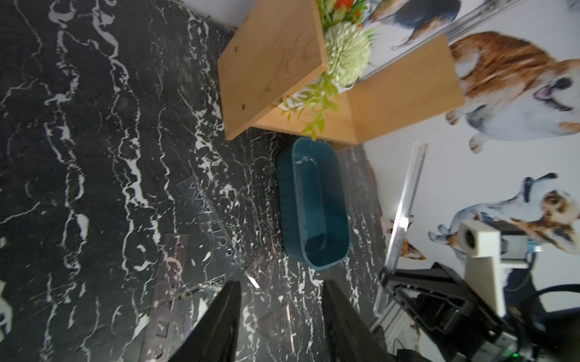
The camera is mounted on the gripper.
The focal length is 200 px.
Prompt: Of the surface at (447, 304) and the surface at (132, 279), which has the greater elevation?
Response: The one that's higher is the surface at (447, 304).

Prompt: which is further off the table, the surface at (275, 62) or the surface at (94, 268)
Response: Of the surface at (275, 62) and the surface at (94, 268), the surface at (275, 62) is higher.

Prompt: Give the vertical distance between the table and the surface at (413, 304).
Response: Relative to the table, the height of the surface at (413, 304) is 0.211 m.

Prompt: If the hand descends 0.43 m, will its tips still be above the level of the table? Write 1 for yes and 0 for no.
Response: 0

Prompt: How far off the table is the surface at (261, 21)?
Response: The surface at (261, 21) is 0.141 m above the table.

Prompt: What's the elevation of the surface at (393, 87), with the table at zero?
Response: Relative to the table, the height of the surface at (393, 87) is 0.188 m.

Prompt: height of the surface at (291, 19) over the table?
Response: Relative to the table, the height of the surface at (291, 19) is 0.190 m.

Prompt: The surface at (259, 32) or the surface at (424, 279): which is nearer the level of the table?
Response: Of the surface at (259, 32) and the surface at (424, 279), the surface at (259, 32) is lower.

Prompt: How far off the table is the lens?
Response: The camera is 0.319 m above the table.

